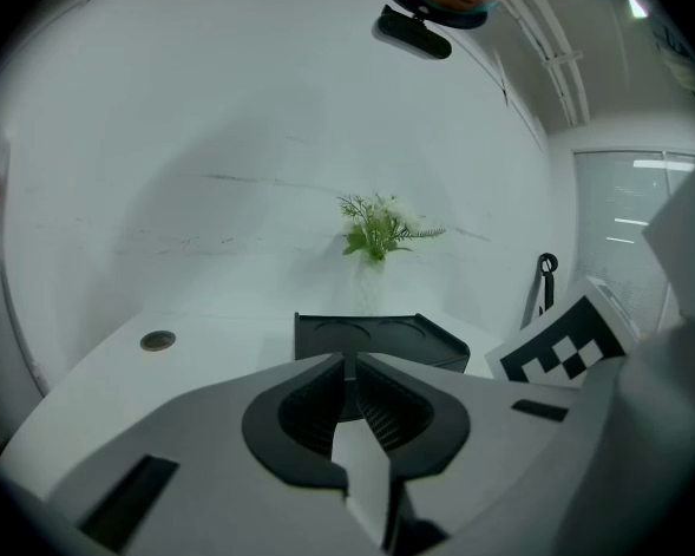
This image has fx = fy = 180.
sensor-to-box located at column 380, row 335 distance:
25.3 centimeters.
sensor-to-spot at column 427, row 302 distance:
56.8 centimeters.
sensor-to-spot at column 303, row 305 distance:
40.5 centimeters.
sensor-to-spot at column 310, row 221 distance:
36.8 centimeters.
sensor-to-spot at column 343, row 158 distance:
35.9 centimeters.
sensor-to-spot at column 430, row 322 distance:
29.3 centimeters.
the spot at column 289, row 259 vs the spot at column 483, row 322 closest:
The spot at column 289, row 259.
